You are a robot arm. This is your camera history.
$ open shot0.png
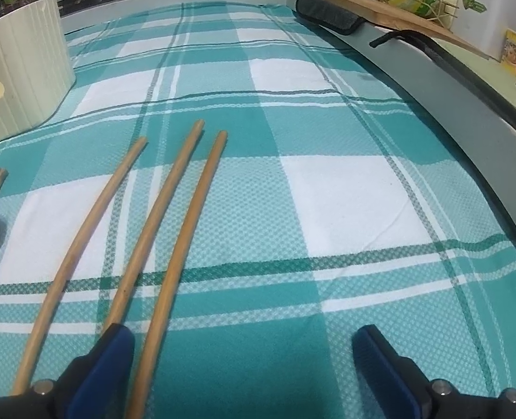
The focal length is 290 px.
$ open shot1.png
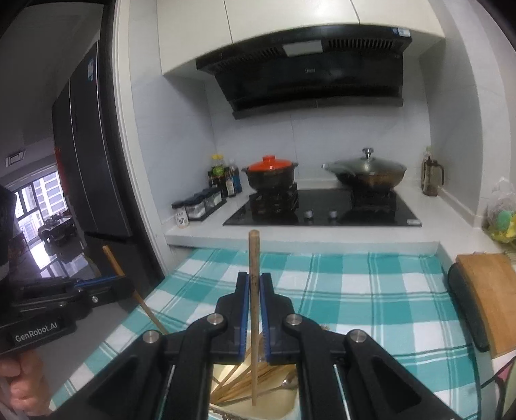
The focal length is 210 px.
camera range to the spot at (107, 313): 134.0 centimeters
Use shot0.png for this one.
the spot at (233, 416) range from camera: 8.6 centimeters
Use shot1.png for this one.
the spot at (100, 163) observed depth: 75.6 centimeters
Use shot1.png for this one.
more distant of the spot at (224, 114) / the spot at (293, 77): the spot at (224, 114)
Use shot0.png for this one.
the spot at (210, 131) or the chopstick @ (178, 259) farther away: the spot at (210, 131)
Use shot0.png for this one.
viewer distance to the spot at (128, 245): 13.4 centimeters
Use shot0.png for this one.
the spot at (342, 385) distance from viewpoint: 9.5 centimeters
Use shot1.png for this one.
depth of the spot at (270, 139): 111.2 centimeters
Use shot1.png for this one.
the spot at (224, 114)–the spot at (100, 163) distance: 74.3 centimeters
